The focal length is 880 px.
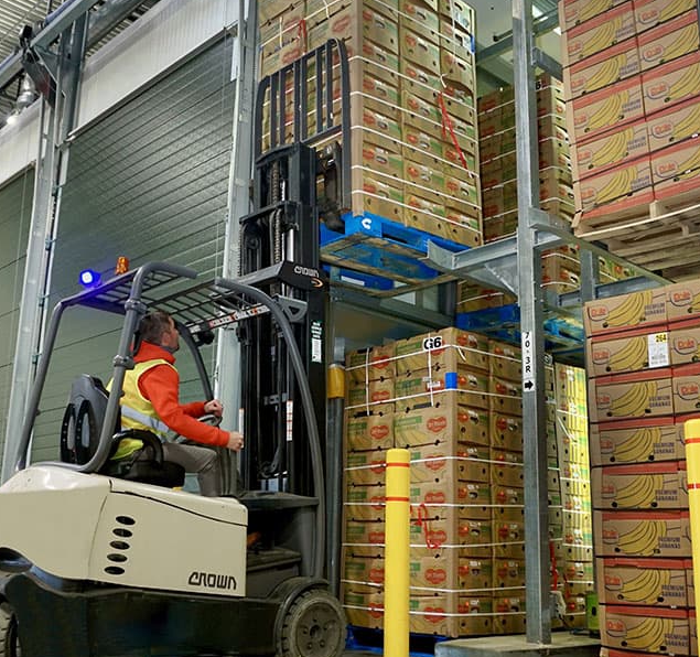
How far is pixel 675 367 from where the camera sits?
17.9ft

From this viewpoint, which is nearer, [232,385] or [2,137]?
[232,385]

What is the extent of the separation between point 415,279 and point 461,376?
4.12 ft

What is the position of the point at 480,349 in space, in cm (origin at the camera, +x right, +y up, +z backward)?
(102, -17, -689)

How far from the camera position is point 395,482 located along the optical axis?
4.91 m

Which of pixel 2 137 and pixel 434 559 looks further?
pixel 2 137

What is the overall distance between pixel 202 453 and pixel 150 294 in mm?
4773

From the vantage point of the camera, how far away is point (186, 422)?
4.63m

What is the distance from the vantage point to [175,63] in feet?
32.6

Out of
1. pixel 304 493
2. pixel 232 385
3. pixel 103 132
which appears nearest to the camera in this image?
pixel 304 493

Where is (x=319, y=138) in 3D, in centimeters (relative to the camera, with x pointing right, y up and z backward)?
(-24, 150, -695)

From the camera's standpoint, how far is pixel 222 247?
27.6 ft

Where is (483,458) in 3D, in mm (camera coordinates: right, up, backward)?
(1022, -992, -6738)

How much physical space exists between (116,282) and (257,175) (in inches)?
84.0

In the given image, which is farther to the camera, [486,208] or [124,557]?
[486,208]

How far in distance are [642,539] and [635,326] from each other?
135 cm

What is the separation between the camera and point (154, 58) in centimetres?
1037

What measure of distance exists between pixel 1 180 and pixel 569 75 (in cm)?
1037

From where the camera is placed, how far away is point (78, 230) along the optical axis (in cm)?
1111

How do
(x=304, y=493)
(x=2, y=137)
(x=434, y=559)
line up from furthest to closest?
(x=2, y=137), (x=434, y=559), (x=304, y=493)

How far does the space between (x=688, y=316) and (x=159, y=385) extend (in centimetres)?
323

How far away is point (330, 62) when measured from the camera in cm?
696

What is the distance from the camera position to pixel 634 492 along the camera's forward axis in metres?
5.49
